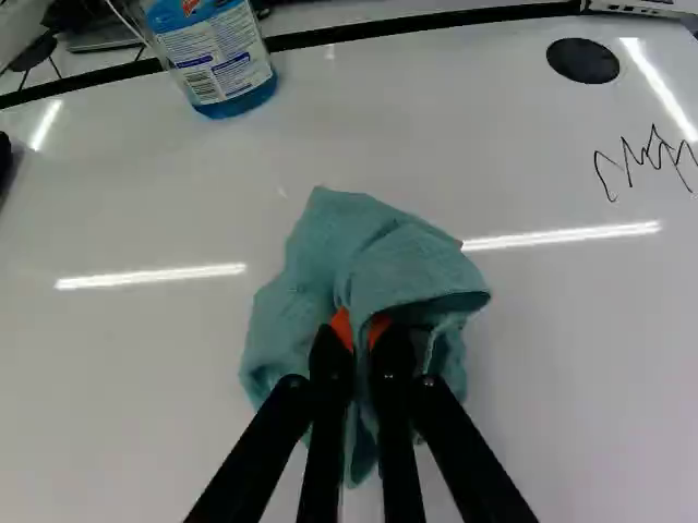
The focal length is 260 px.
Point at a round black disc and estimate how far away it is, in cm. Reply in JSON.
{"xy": [584, 61], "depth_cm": 31.8}
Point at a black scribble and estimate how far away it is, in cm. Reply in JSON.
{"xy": [644, 159], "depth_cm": 26.6}
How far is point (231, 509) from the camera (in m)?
0.08
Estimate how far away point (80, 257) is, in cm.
26.8
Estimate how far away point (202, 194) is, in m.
0.28
